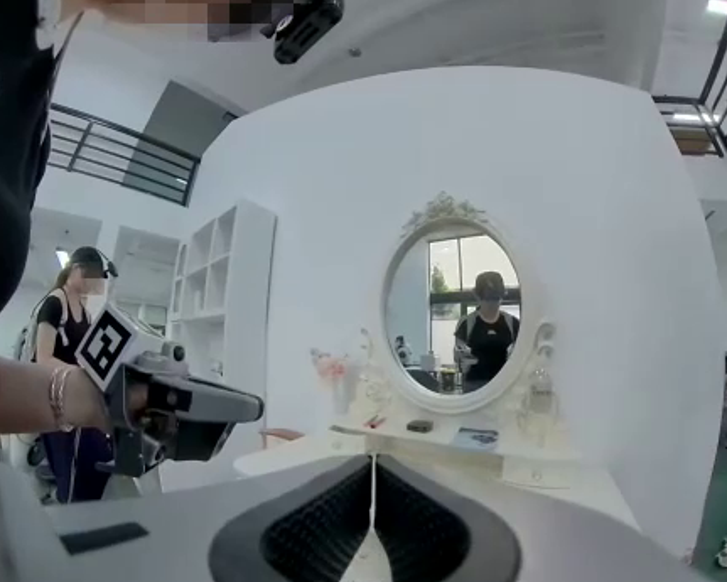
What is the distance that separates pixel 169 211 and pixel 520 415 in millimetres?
3781

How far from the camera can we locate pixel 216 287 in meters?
1.366

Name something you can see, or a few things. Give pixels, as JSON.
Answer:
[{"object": "mirror", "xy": [454, 311]}]

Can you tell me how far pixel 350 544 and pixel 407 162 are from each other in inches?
46.78

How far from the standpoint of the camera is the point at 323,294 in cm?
117.9

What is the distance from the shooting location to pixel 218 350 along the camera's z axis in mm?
1248

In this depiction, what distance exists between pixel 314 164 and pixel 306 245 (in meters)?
0.513

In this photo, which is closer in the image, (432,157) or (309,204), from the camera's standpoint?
(432,157)

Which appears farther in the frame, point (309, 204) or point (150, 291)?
point (150, 291)

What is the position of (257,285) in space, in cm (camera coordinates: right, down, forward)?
(-59.4, -3.8, 139.0)

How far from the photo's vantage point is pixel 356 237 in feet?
3.701

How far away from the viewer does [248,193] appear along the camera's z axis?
1.872 m

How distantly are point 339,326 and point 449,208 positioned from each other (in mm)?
634

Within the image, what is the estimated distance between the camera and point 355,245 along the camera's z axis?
3.681 ft

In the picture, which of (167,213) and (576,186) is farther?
(167,213)

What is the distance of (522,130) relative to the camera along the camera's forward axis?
78.0cm

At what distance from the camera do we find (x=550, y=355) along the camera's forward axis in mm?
609

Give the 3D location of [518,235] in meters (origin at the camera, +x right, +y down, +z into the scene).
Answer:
(0.462, -0.180, 0.696)
